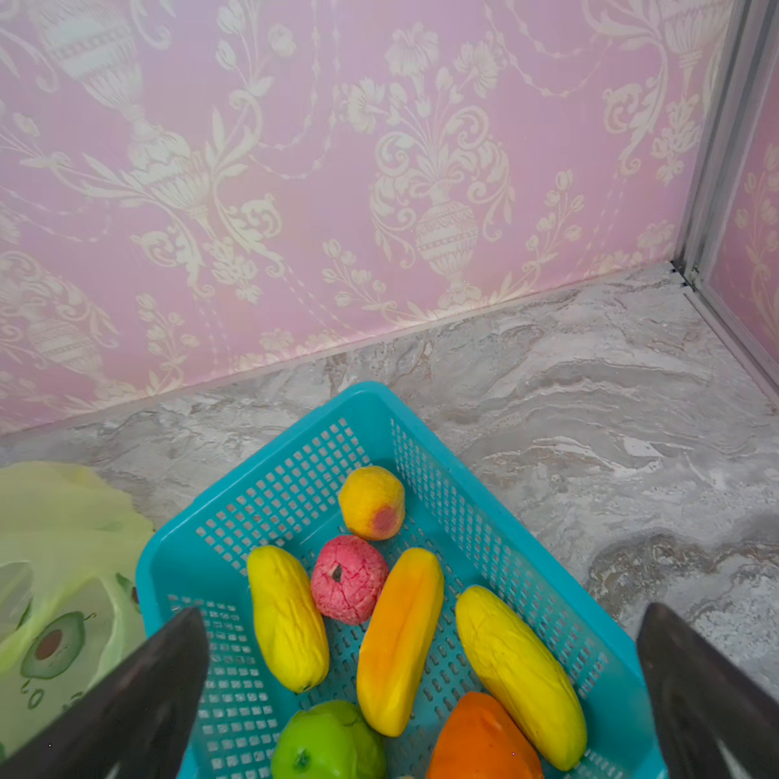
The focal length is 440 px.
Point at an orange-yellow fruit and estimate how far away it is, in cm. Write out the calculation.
Position in the image: (373, 493)
Endpoints: (340, 504), (404, 501)
Apparent span = sqrt((404 - 340)^2 + (504 - 501)^2) = 64 px
Physical span ≈ 6.1 cm
Depth = focal length * physical span / apparent span = 440 * 6.1 / 64 = 41.9 cm
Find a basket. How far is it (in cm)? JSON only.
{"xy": [274, 501], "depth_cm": 43.6}
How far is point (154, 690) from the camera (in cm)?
7.7
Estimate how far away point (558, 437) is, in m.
0.473
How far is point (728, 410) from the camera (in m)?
0.446
